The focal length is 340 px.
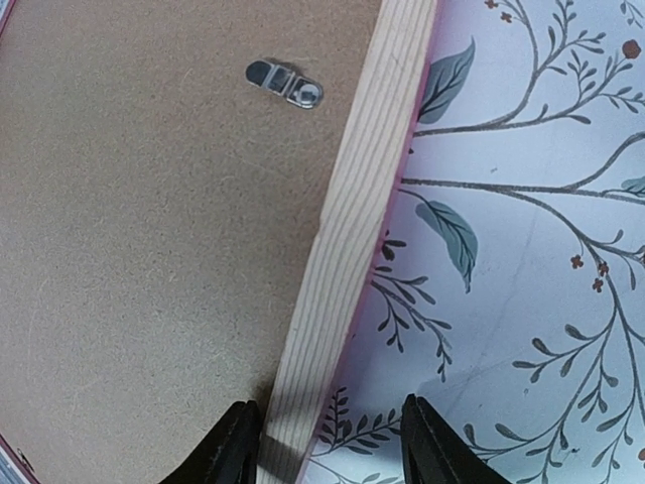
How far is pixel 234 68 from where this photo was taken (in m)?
0.10

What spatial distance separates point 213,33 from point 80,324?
12.6cm

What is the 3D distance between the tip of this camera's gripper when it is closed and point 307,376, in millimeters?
14

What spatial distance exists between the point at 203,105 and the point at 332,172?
5.0cm

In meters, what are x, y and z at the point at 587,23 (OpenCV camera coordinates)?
(0.087, -0.072, 0.074)

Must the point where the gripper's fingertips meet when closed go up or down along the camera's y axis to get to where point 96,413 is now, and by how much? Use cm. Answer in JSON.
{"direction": "down", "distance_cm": 2.6}

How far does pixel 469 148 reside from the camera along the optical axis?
0.291 feet

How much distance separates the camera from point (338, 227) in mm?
93

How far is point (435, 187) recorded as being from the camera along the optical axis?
0.301 ft

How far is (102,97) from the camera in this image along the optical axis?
0.11 m

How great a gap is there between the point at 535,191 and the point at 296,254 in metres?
0.07

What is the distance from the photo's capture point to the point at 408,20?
0.09 m

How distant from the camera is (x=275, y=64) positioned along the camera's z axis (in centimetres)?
9.7

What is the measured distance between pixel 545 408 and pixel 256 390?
93mm

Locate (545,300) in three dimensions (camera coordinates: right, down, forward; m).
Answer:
(0.064, 0.017, 0.084)

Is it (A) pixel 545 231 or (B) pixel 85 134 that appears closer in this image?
(A) pixel 545 231

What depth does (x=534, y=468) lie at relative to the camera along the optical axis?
8.4cm

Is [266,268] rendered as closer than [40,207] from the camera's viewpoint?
Yes

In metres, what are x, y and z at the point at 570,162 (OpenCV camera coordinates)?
(0.071, -0.022, 0.080)

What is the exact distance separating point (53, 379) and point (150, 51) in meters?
0.16

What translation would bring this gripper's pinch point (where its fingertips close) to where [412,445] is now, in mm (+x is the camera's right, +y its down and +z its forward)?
(23, 5, -11)

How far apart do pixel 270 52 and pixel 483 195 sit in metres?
0.08

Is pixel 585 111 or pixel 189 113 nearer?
pixel 585 111

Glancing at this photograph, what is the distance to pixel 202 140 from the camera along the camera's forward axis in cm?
10.2

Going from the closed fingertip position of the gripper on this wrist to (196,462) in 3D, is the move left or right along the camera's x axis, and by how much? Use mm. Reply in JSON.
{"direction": "left", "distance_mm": 29}
